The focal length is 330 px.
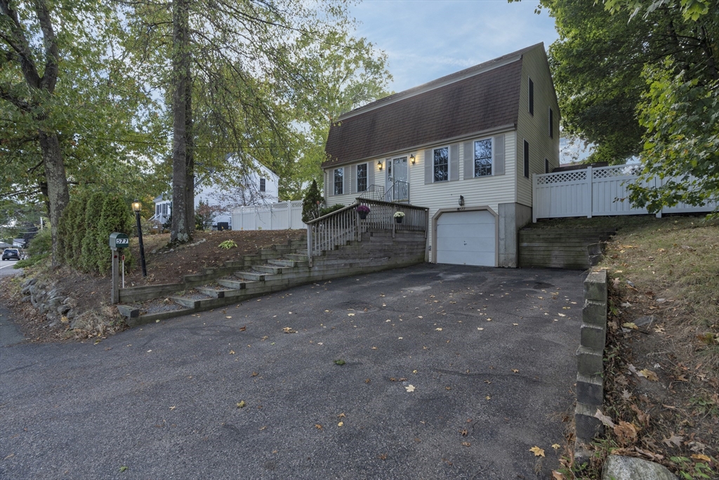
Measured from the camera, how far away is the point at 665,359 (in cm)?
260

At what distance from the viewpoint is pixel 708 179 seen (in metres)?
3.46

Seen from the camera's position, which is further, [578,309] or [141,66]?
[141,66]

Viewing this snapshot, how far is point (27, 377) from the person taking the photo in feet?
13.5

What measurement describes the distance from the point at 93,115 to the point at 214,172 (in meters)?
3.98

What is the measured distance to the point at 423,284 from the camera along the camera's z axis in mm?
7977

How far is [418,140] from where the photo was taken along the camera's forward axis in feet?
42.4

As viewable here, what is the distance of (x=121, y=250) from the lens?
7.39 metres

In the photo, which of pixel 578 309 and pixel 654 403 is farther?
pixel 578 309

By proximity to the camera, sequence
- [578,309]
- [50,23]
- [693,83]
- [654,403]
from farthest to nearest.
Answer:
[50,23], [578,309], [693,83], [654,403]

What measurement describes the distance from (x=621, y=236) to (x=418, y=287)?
201 inches

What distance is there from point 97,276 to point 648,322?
10.5 meters

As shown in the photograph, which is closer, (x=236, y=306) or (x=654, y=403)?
(x=654, y=403)

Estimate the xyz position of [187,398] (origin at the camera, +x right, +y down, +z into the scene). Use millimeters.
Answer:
(-1688, 1547, 3240)

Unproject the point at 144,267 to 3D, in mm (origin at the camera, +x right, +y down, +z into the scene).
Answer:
(-5032, 642, 7762)

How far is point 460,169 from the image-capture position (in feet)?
39.1

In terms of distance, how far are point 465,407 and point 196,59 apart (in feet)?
33.6

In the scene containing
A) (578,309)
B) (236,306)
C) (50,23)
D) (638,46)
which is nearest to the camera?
(578,309)

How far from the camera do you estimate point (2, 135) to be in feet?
30.7

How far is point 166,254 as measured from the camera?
9.18 metres

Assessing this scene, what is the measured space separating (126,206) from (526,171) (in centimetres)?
1211

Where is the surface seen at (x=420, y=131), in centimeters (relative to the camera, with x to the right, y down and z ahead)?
(241, -427, 1299)

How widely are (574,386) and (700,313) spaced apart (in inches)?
49.2
